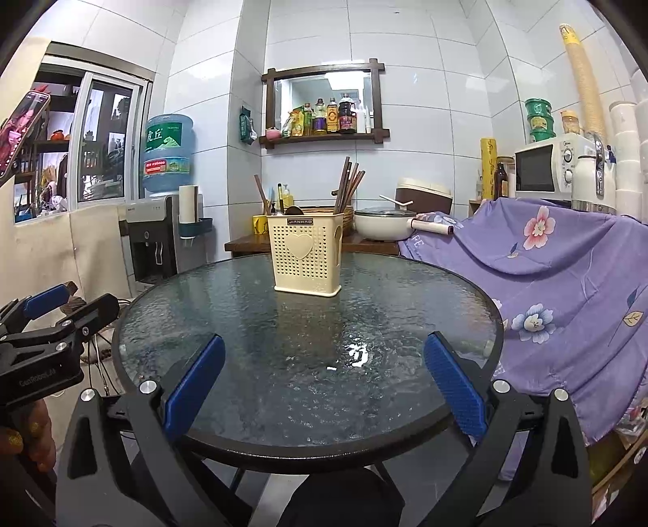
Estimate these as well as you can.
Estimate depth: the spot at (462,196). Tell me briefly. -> It's roughly 51.3 inches from the lens.
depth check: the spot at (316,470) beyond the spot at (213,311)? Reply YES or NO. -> NO
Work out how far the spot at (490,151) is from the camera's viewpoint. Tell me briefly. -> It's about 40.7 inches away.
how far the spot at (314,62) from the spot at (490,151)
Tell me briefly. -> Just about 47.5 inches.
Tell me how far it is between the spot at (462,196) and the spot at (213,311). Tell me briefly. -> It's about 57.1 inches.
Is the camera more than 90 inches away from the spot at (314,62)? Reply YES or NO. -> NO
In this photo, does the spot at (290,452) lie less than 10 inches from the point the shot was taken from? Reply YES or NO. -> YES
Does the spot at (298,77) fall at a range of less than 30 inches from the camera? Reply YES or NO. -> NO
